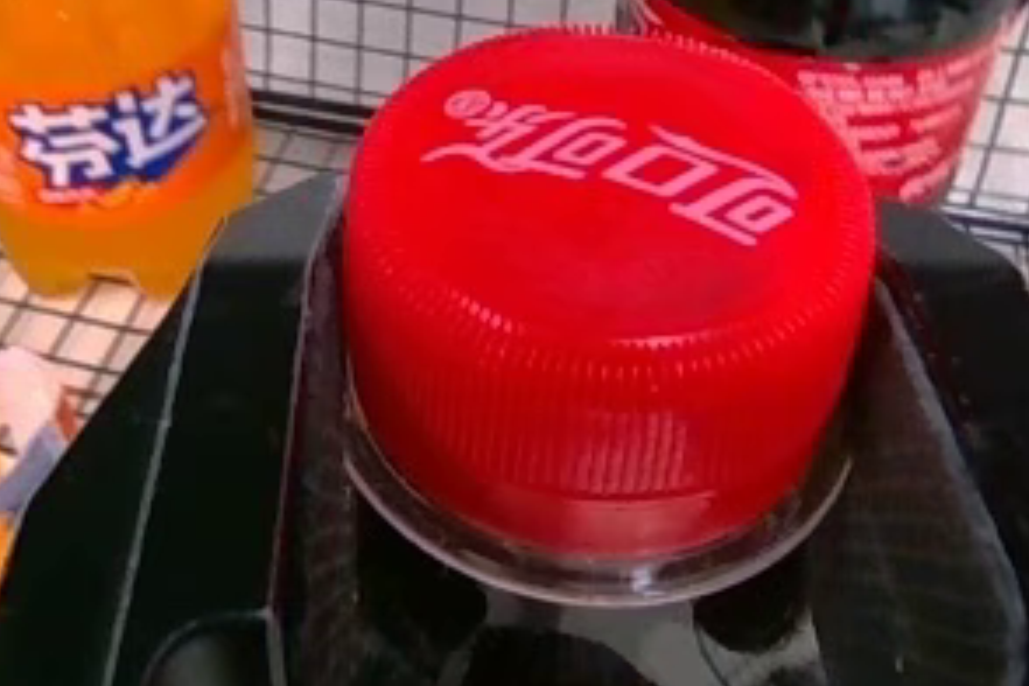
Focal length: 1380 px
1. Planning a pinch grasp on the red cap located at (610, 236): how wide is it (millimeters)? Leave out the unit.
28
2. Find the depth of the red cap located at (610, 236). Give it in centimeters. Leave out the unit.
7.6
